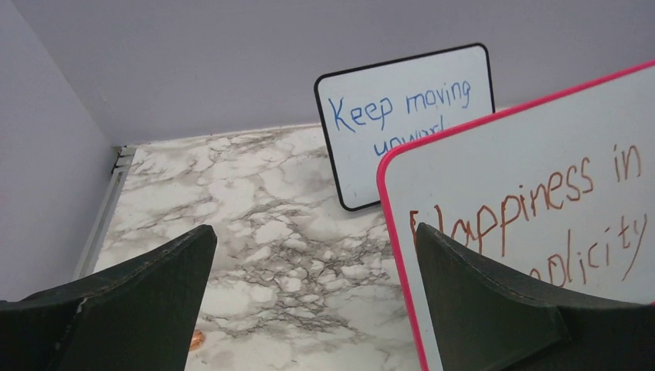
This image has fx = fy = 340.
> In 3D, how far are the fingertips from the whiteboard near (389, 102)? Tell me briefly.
The whiteboard near (389, 102) is located 40.4 centimetres from the end effector's fingertips.
